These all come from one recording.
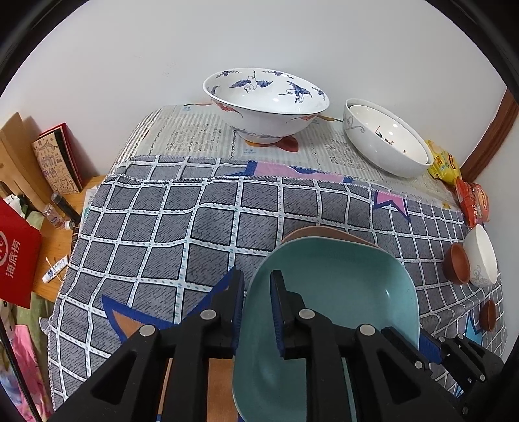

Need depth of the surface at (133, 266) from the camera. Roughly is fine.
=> 16cm
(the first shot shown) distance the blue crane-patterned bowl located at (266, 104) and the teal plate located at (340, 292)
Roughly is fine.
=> 32cm
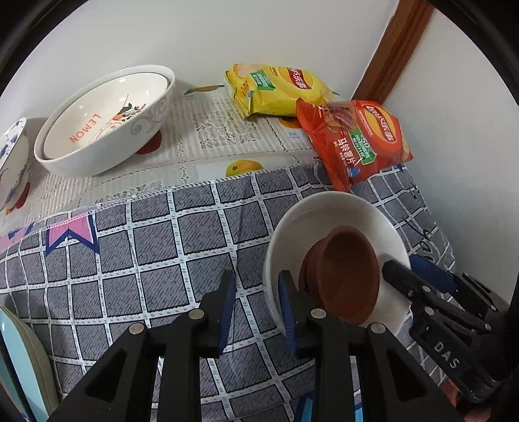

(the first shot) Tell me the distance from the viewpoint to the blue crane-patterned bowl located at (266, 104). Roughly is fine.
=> 31cm
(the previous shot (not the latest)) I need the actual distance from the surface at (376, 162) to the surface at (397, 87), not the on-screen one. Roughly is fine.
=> 23cm
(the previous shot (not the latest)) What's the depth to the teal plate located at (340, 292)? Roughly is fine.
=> 14cm
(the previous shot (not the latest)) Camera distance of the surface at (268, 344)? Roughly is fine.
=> 11cm
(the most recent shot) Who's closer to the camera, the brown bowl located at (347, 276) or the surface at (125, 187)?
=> the brown bowl located at (347, 276)
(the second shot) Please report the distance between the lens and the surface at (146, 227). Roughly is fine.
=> 16cm
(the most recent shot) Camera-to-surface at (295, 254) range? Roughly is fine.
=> 13cm
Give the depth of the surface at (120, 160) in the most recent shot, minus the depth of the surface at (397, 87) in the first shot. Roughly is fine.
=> -11cm
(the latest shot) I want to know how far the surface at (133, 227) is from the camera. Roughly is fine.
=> 15cm
